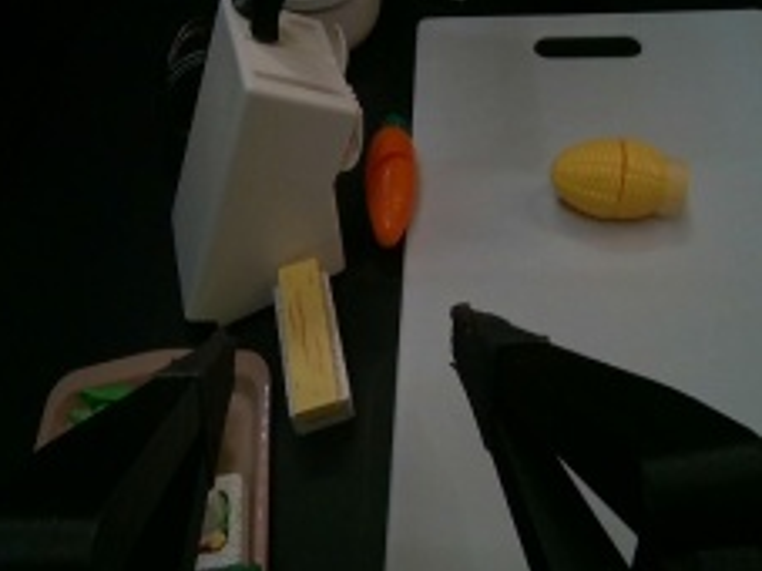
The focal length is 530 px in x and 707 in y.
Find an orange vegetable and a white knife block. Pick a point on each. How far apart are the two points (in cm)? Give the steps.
Orange vegetable: pixel (391, 166), depth ≈ 35.6 cm
White knife block: pixel (273, 125), depth ≈ 26.5 cm
Difference across the image ≈ 6.9 cm
Depth difference = 35.6 - 26.5 = 9.1 cm
Straight-line distance = √(difference across the image² + depth difference²) = √(6.9² + 9.1²) = 11.4 cm
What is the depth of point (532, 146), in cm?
38.4
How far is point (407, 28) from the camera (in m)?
0.461
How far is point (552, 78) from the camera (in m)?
0.410
